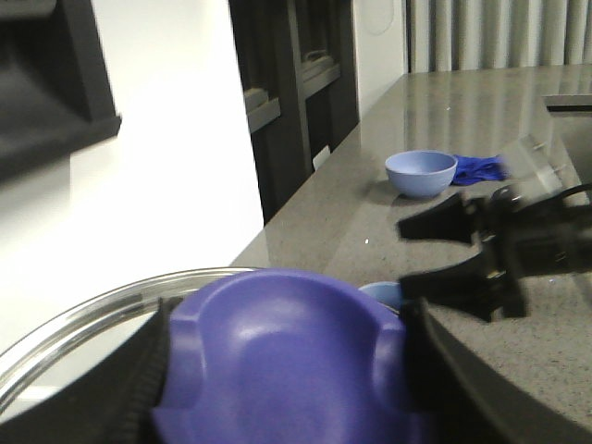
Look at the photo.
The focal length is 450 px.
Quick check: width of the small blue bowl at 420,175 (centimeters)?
13.0 cm
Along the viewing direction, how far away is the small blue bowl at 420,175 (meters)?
0.914 m
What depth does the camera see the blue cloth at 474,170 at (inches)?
40.5 in
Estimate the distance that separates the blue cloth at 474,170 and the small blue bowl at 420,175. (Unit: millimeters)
190 mm
